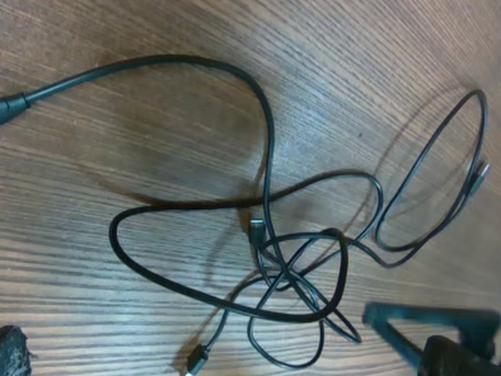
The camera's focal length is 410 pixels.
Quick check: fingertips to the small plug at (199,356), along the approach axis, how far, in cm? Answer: Looks like 14.6 centimeters.
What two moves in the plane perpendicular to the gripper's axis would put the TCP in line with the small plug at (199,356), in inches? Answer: It's 0.8 inches to the left and 6.0 inches down in the gripper's frame.
